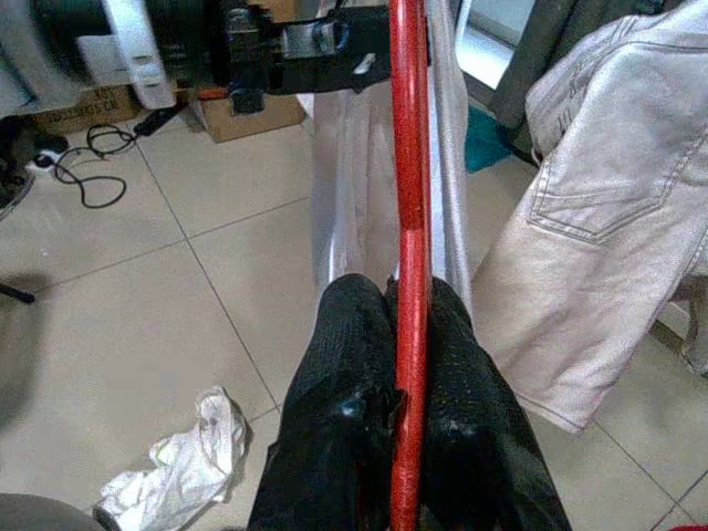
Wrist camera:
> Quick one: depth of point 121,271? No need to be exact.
1.06 meters.
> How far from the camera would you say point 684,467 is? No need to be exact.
0.88 meters.
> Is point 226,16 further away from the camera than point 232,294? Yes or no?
No.
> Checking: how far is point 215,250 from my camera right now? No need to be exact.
1.11 meters.
